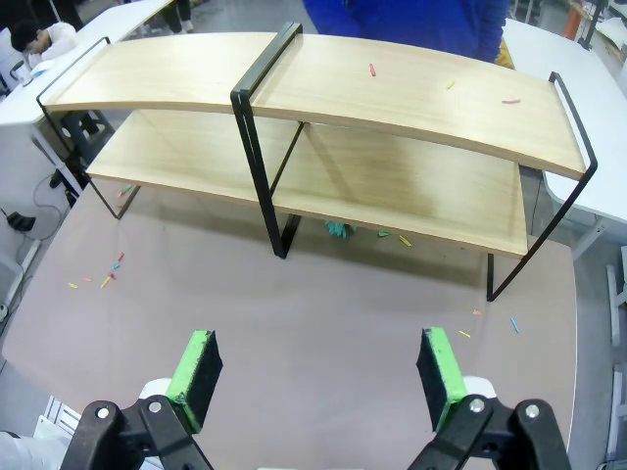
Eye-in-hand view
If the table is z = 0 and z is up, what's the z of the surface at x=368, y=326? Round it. around 0 centimetres
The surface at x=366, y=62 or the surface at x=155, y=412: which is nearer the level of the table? the surface at x=366, y=62
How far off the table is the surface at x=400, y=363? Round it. around 0 centimetres
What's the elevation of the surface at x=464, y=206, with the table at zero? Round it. around 16 centimetres
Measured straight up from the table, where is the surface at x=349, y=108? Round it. around 34 centimetres
